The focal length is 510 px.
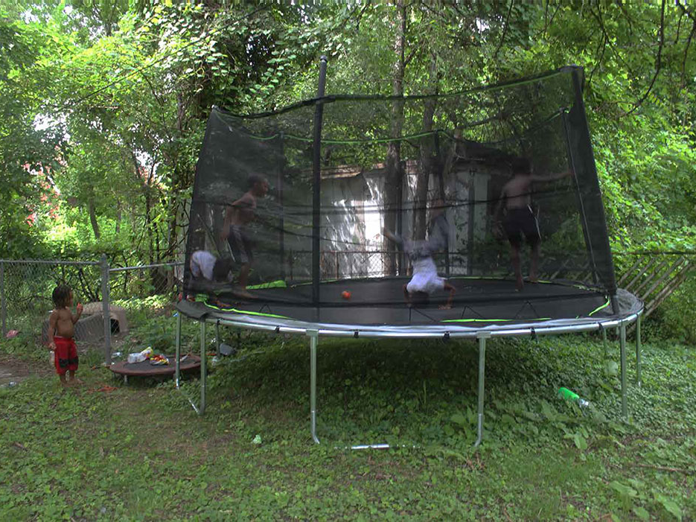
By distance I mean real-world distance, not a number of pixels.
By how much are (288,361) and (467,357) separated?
1.64m

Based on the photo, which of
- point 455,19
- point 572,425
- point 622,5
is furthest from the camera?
point 455,19

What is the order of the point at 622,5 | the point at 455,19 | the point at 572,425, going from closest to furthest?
the point at 572,425 → the point at 622,5 → the point at 455,19

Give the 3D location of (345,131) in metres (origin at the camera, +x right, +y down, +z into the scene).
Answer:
(-0.03, -1.08, 4.23)

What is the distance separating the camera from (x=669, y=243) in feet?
18.9

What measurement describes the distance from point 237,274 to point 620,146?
5.78 m

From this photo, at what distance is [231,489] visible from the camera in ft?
8.56

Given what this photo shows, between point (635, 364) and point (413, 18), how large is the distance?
525 cm

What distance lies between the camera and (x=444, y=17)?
20.4 feet

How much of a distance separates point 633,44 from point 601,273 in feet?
7.61

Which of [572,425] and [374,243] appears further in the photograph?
[374,243]

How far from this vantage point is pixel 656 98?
5.18m

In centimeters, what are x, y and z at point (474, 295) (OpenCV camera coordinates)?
(92, 25, 371)

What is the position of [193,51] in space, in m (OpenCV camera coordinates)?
(-2.16, -2.92, 7.05)

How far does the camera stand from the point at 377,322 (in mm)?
3479

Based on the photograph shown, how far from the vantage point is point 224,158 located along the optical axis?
162 inches

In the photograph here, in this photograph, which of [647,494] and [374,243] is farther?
[374,243]

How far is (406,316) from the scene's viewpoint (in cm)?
366

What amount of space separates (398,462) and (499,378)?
5.16 feet

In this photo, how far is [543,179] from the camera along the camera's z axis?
3.93 m

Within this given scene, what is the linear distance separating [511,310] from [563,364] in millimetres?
1478

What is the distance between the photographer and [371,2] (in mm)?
5943

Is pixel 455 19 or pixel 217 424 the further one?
pixel 455 19
